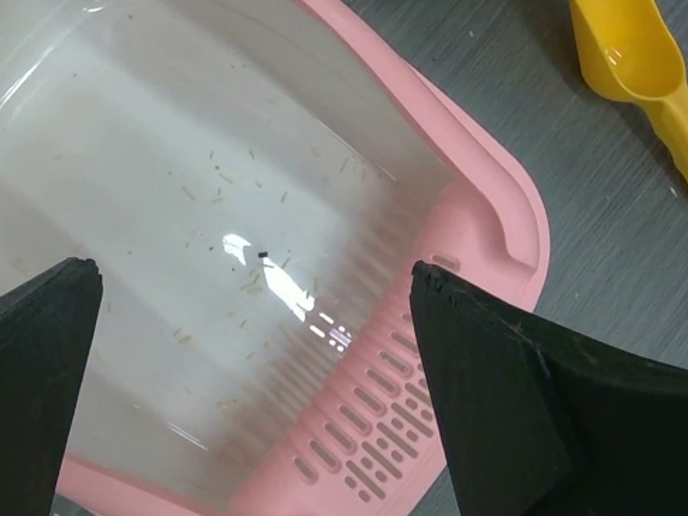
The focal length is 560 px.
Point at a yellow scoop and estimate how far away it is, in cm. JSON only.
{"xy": [629, 55], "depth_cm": 39.4}
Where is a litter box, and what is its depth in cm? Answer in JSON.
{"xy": [92, 72], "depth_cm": 37.1}
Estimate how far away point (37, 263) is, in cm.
36.0
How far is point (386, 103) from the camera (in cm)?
30.5
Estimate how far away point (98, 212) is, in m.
0.366
